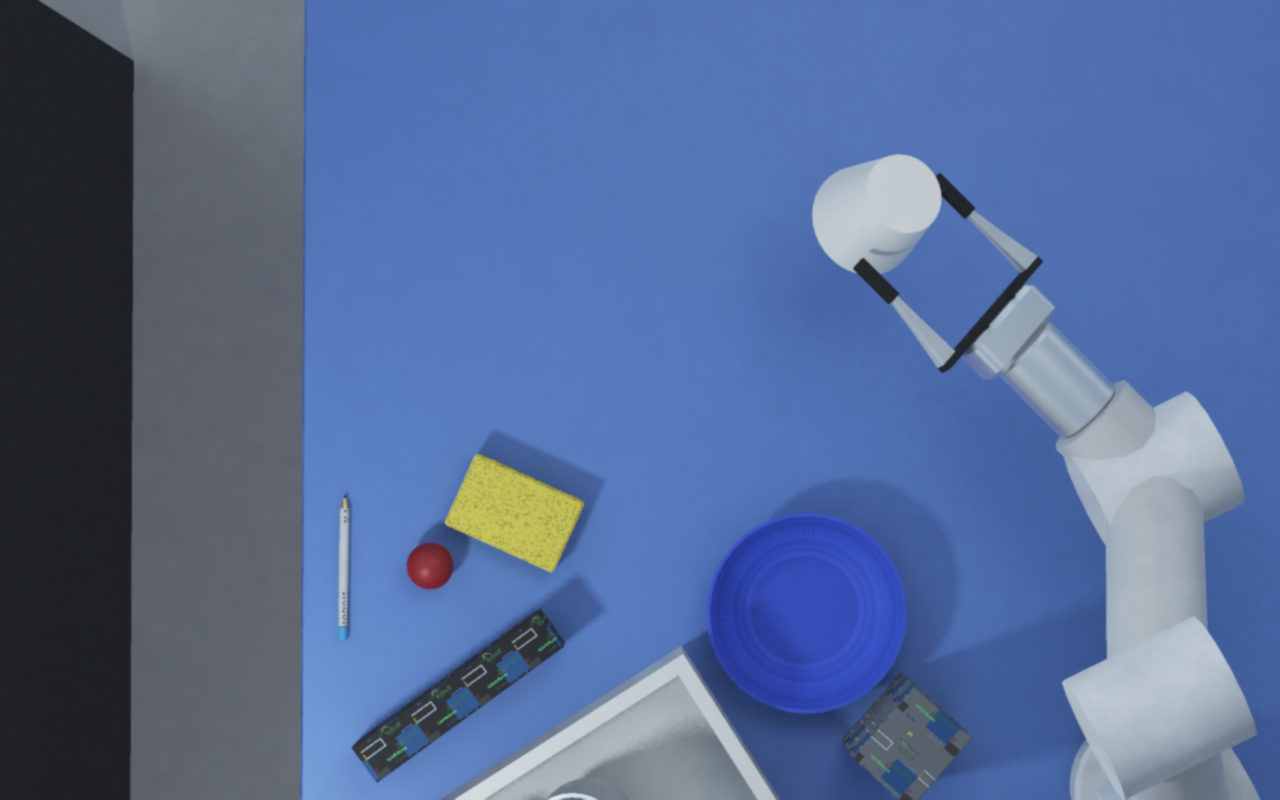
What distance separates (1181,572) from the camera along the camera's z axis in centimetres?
208.3

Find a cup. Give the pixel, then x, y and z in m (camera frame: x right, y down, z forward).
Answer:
(876, 211), at (0.177, -0.141, 2.118)

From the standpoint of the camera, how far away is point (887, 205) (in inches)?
83.53

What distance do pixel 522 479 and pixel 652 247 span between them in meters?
0.23

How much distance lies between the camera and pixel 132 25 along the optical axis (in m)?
3.30

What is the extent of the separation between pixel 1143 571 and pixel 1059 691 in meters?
0.33

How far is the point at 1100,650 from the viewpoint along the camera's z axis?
2.39 meters

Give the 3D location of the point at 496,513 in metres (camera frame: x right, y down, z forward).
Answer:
(-0.120, 0.095, 2.365)

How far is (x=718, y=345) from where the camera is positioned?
7.842 ft

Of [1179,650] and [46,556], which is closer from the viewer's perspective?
[1179,650]

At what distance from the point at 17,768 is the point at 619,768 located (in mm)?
661

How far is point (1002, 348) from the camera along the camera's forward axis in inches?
84.68

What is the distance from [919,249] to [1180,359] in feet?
0.79

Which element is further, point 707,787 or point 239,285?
point 239,285

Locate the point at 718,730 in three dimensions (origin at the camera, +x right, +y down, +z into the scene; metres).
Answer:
(0.064, 0.271, 2.317)

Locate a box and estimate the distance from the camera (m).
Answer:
(458, 695), 2.342 m

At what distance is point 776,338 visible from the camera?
2.39 meters

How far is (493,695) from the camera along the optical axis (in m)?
2.34

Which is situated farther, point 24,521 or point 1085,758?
point 24,521
